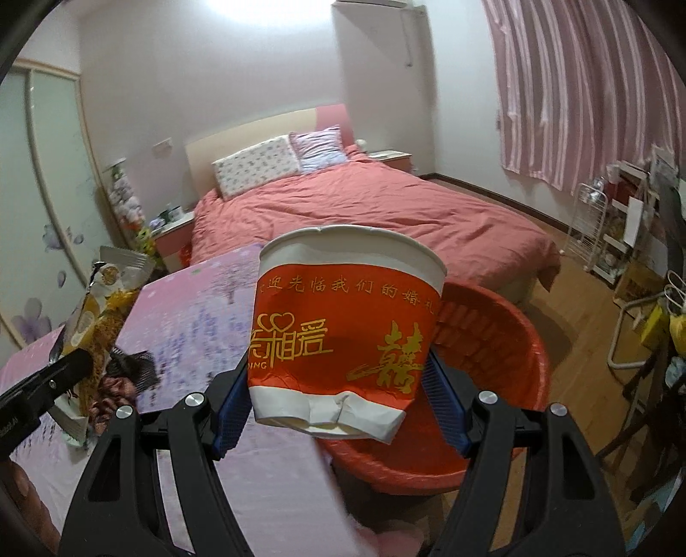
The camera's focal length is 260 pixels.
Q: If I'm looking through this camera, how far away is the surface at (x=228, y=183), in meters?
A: 1.79
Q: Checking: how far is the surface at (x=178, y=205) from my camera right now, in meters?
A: 1.93
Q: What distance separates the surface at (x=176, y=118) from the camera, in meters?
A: 1.56
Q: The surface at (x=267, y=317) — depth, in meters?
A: 0.09
